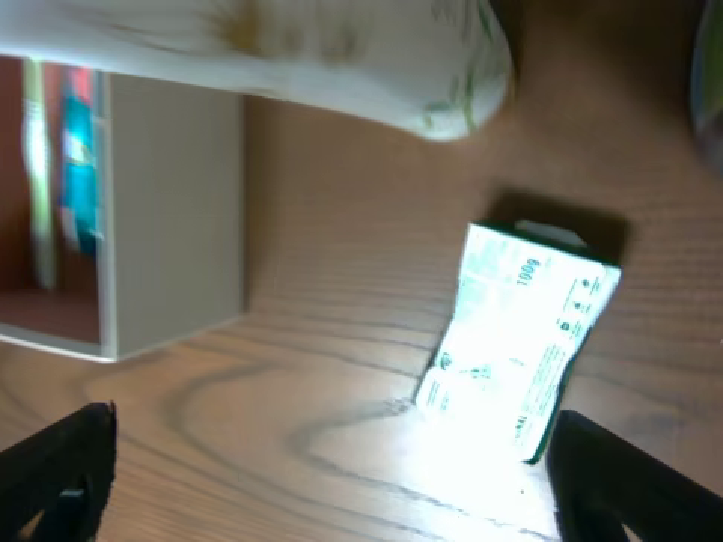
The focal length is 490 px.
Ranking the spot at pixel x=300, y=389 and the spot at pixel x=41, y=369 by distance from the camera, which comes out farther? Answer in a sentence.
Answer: For the spot at pixel x=300, y=389 versus the spot at pixel x=41, y=369, the deeper object is the spot at pixel x=41, y=369.
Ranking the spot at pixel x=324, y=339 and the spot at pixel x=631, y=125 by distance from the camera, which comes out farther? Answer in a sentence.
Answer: For the spot at pixel x=324, y=339 versus the spot at pixel x=631, y=125, the deeper object is the spot at pixel x=324, y=339.
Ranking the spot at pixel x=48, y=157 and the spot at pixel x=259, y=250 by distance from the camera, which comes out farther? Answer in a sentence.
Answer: For the spot at pixel x=48, y=157 versus the spot at pixel x=259, y=250, the deeper object is the spot at pixel x=48, y=157.
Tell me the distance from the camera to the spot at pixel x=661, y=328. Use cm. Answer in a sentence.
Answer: The camera depth at the spot at pixel x=661, y=328 is 20.0 centimeters.
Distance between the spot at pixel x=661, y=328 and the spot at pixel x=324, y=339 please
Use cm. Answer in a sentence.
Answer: The estimated distance from the spot at pixel x=324, y=339 to the spot at pixel x=661, y=328 is 15.2 centimeters.
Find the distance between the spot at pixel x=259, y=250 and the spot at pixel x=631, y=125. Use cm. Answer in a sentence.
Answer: Measured point to point, the spot at pixel x=259, y=250 and the spot at pixel x=631, y=125 are 18.3 centimeters apart.
